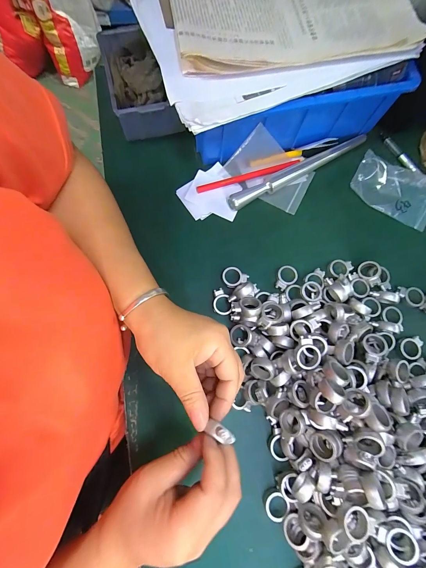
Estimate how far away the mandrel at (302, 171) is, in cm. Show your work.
Edges: (229, 206), (366, 136)
Real size ≈ 21.8 cm
Size in the image = √((366 - 229)² + (206 - 136)²) = 154 px
Focal length ≈ 250 px
Depth = focal length × real size / size in the image = 250 × 21.8 / 154 = 35.4 cm
